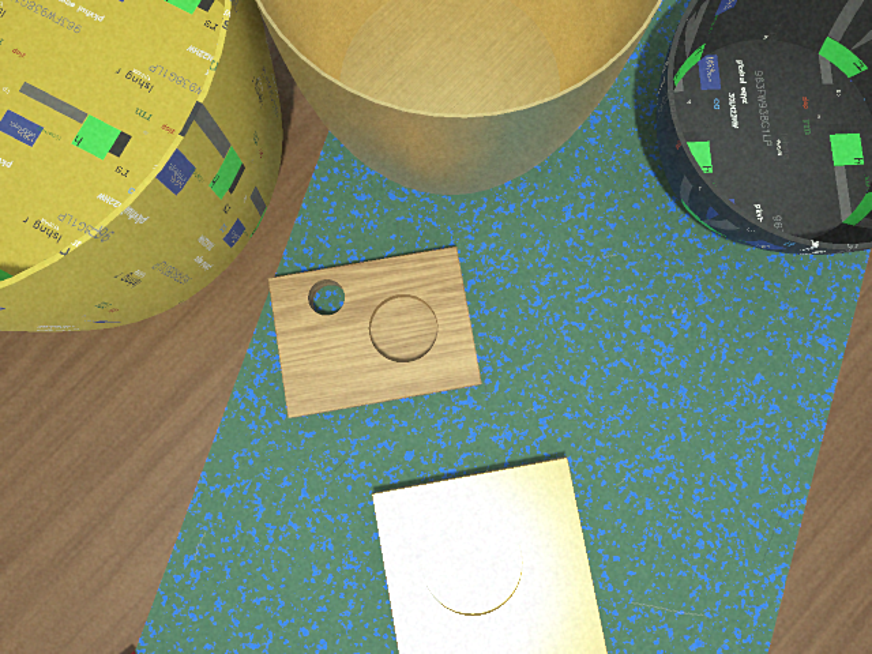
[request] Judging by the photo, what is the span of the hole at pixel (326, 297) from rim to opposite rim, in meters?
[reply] 0.017
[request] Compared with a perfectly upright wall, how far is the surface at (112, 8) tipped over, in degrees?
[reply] 90
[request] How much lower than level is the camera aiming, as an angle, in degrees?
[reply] 82
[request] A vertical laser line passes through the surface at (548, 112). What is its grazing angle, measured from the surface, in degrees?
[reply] 0
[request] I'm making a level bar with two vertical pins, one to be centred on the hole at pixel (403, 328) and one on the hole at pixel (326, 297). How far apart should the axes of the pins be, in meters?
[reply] 0.037
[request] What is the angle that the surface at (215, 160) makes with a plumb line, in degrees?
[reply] 3
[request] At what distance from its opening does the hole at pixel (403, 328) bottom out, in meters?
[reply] 0.009
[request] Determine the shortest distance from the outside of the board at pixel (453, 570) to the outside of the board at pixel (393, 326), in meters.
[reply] 0.039
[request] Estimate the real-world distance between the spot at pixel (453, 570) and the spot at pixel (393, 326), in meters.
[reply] 0.112
